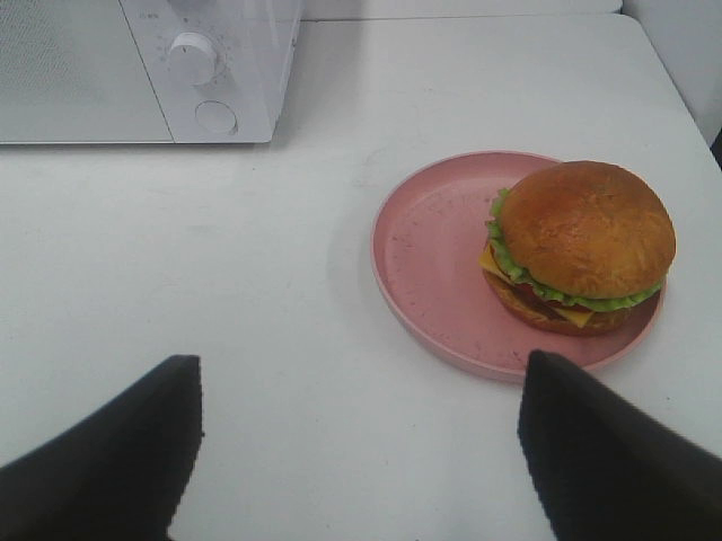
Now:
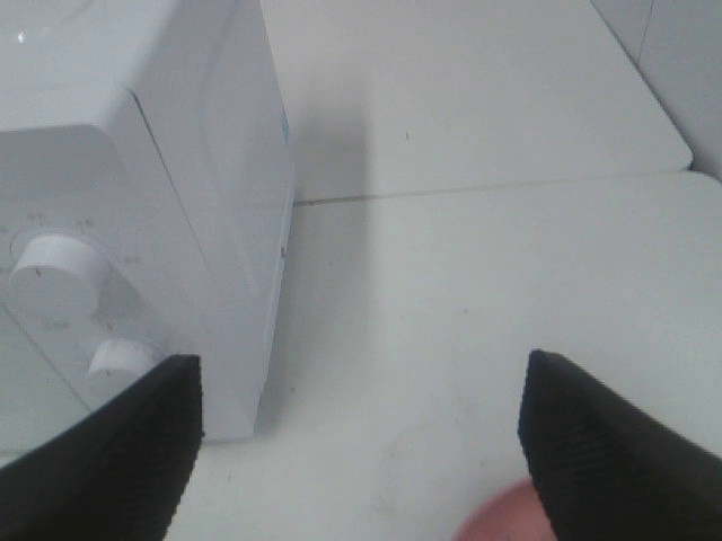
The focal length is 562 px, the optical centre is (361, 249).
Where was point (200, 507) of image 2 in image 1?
[233, 185]
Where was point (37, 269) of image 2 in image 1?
out of view
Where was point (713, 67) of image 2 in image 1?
out of view
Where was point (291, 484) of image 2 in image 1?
[297, 175]
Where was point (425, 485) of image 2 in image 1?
[389, 177]
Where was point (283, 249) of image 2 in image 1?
[294, 43]
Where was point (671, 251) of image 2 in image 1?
[588, 59]
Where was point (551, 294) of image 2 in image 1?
[494, 81]
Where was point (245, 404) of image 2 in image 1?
[268, 112]
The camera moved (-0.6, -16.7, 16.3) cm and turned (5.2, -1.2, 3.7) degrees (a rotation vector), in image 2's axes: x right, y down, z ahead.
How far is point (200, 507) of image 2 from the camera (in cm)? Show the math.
In image 1: (233, 185)
Lens distortion: small
Corrected for the turn = (233, 185) rotated by (-5.2, 1.2, -3.7) degrees = (244, 244)
Parallax in y = 244 - 507 = -263 px
Pixels from centre = 244 - 249 = -5 px
Depth = (focal length * move down - pixels from centre * move ahead) / parallax = (562 * (-16.7) - (-5) * 16.3) / (-263) = (-9385.4 - (-81.5)) / (-263) = -9303.9 / (-263) = 35.4 cm
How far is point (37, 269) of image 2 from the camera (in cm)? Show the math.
In image 1: out of view, so can't triangulate
Estimated depth ~ 23.9 cm
